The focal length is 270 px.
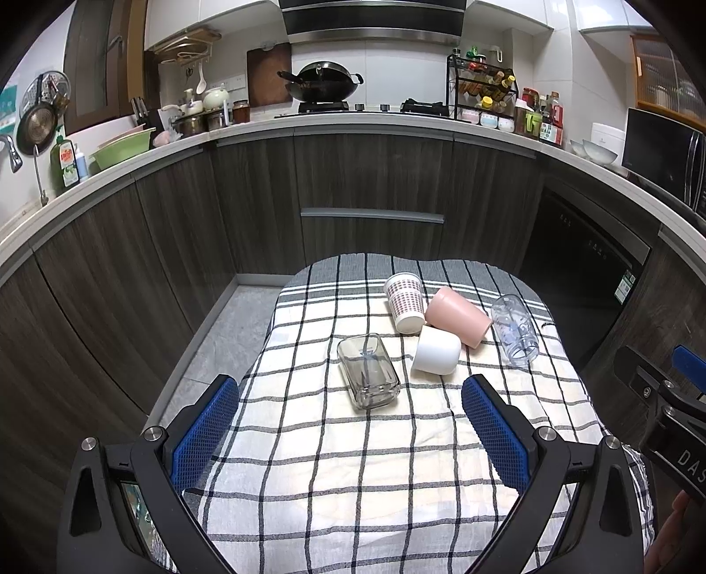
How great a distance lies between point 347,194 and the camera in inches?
39.79

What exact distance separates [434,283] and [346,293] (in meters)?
0.199

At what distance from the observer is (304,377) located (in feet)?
1.296

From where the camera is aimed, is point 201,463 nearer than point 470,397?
Yes

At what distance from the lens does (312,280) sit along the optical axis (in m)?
0.592

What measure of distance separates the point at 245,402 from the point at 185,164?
914 mm

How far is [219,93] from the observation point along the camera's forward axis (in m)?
1.051

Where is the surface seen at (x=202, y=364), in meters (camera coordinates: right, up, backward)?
(-0.609, -0.270, -0.985)

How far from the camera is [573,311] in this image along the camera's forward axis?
66.0cm

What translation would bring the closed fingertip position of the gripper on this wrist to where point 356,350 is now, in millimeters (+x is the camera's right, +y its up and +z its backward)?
(11, -35, -239)

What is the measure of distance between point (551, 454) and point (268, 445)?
323 millimetres

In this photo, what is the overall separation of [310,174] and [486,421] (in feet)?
3.467

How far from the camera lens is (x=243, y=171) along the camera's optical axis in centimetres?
97.7

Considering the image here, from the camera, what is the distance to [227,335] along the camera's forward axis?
44.05 inches

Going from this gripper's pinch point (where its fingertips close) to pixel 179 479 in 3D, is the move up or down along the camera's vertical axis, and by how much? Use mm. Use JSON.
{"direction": "down", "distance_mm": 18}

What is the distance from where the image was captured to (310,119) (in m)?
0.809

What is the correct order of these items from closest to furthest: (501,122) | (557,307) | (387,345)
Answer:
1. (387,345)
2. (557,307)
3. (501,122)

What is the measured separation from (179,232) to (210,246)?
0.731 feet

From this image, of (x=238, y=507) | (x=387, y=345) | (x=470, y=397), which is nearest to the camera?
(x=470, y=397)

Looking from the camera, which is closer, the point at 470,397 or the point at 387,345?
the point at 470,397

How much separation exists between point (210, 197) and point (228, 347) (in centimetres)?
65.5

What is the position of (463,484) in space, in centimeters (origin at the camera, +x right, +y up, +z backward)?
(14.1, -22.8, -25.6)

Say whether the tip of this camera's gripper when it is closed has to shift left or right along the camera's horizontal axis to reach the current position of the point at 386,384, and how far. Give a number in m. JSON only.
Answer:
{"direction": "right", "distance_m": 0.048}

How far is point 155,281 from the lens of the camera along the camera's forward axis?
29.19 inches

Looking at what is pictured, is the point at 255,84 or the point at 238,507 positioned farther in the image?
the point at 255,84

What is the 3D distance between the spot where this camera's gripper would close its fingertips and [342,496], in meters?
0.231

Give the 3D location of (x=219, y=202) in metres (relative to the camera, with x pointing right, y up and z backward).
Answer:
(-0.587, 0.439, -1.069)
